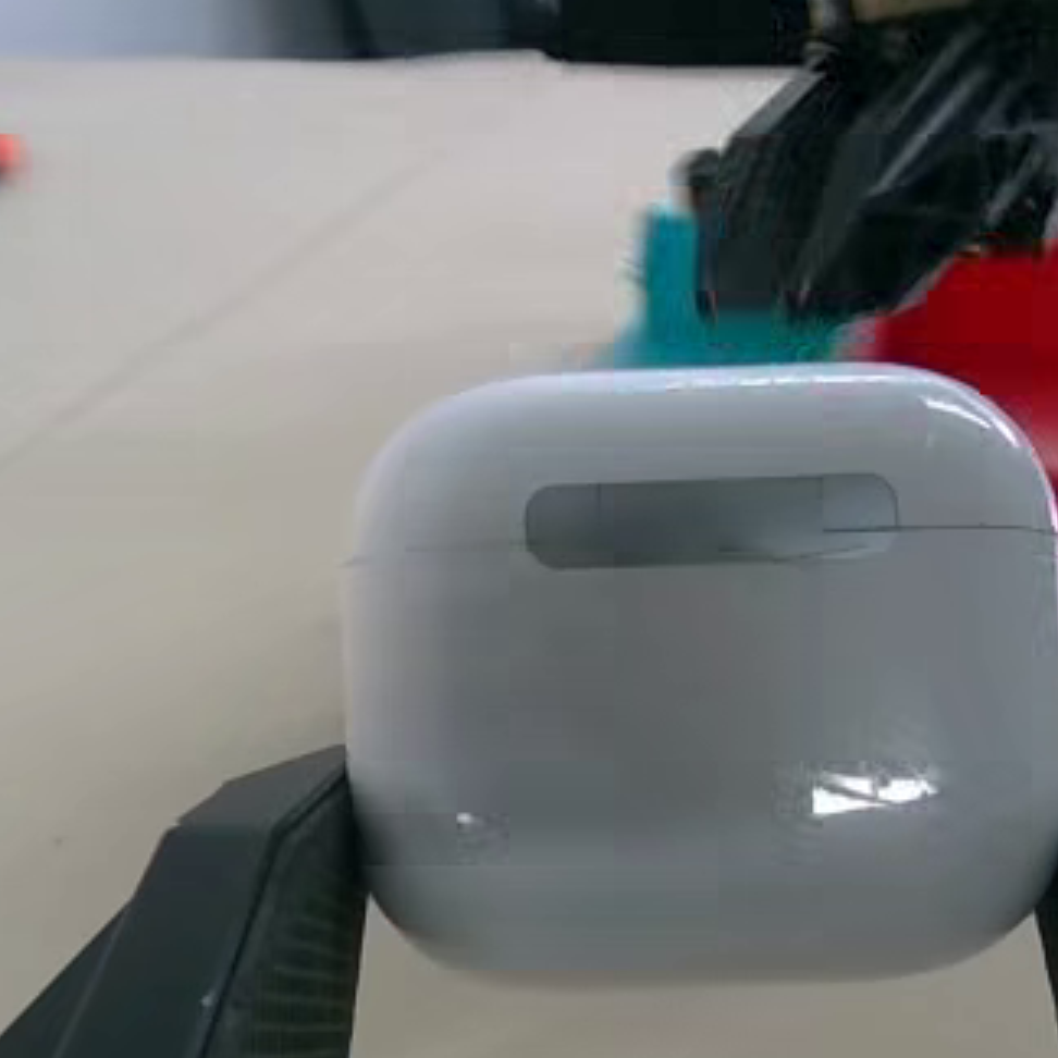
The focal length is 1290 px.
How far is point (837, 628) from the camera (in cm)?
9.0
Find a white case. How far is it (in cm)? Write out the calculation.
Position in the image: (713, 700)
Edge pixels: (704, 374), (711, 975)
Span in pixels = sqrt((711 - 704)^2 + (975 - 374)^2) = 601 px
Actual span ≈ 4.3 cm
Depth = focal length * actual span / span in pixels = 1290 * 4.3 / 601 = 9.2 cm
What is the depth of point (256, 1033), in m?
0.069
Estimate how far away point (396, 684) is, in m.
0.090
